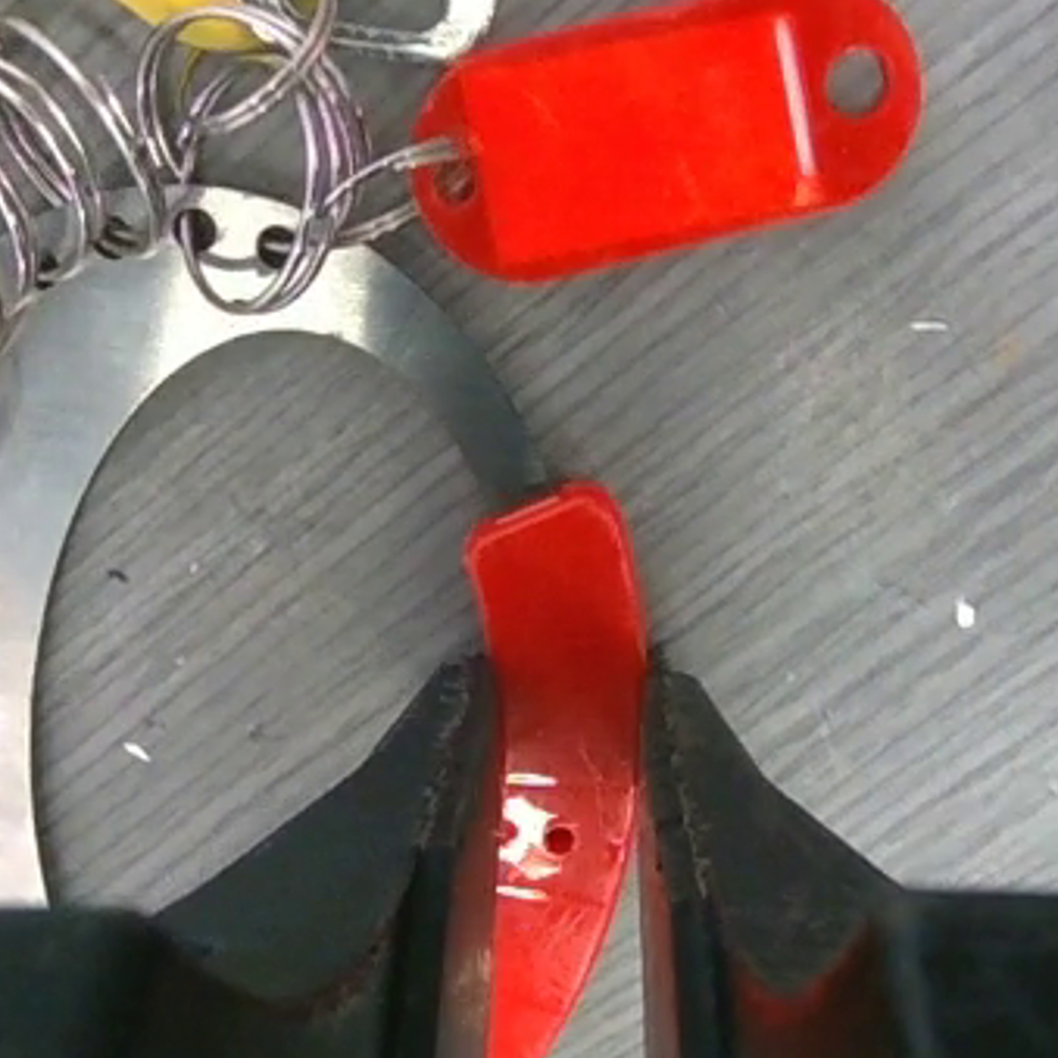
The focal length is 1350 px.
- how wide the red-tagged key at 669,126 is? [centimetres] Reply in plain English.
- The physical width of the red-tagged key at 669,126 comes out to 2.1 centimetres.
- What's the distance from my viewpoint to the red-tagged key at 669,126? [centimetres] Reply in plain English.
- The camera sees the red-tagged key at 669,126 at a depth of 12.6 centimetres.
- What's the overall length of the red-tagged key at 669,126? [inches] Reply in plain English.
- The object referred to as the red-tagged key at 669,126 is roughly 1.9 inches long.
